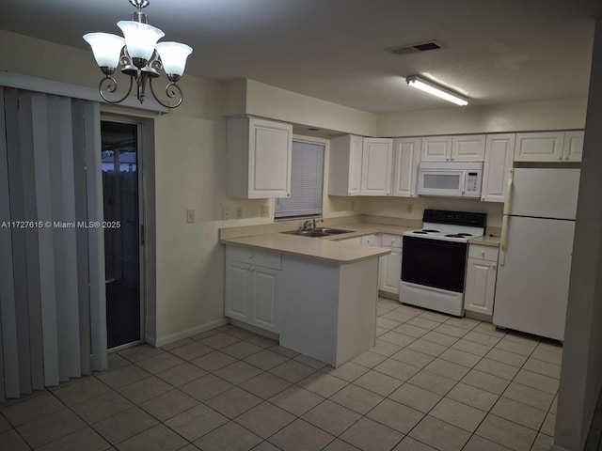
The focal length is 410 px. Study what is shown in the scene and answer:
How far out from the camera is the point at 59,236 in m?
2.79

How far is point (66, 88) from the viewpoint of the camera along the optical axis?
268cm

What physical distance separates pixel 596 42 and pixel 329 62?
1599 millimetres

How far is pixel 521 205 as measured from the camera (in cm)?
381

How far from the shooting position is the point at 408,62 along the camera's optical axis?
289 centimetres

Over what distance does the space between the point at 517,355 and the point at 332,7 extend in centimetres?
323

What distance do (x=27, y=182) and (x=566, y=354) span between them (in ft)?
11.1

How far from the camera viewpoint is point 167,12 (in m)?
2.14

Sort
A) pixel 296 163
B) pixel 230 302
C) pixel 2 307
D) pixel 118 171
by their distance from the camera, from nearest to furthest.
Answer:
pixel 2 307
pixel 118 171
pixel 230 302
pixel 296 163

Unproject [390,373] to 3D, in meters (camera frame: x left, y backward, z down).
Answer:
(-0.70, -3.16, 1.15)

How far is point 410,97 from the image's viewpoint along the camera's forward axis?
415 cm

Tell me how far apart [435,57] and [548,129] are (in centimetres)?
210

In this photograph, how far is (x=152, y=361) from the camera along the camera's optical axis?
3.27 metres

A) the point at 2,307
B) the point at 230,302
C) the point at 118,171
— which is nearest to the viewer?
the point at 2,307

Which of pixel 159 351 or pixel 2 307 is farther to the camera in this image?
pixel 159 351

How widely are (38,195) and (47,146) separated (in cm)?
33

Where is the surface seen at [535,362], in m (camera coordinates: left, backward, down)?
(-1.99, -3.45, 1.16)

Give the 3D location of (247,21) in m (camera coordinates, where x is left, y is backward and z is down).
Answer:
(0.29, -2.22, -1.12)

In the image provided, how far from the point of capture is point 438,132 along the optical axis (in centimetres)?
483

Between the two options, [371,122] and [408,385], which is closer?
[408,385]

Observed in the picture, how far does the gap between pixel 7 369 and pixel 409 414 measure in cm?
261

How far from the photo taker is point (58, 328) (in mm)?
2871
